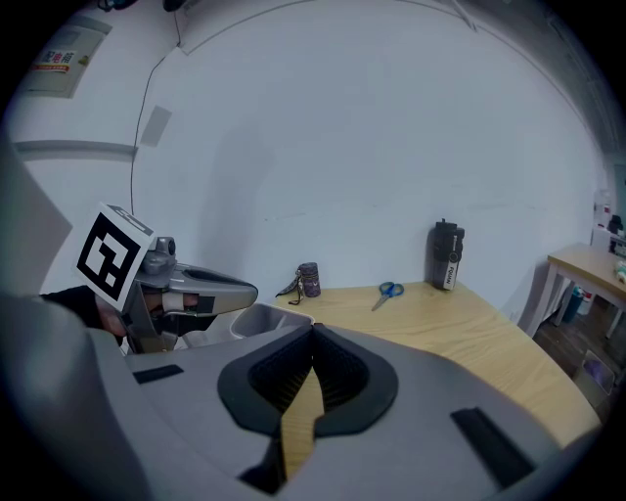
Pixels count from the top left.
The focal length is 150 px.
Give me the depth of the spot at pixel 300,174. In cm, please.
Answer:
39.2cm
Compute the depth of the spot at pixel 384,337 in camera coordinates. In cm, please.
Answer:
24.6cm
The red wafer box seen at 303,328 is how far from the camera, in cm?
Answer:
There isn't a red wafer box in this view.
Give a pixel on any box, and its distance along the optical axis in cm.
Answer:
255,318, 23.9cm
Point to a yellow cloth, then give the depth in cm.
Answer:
No yellow cloth in view, so I can't say.
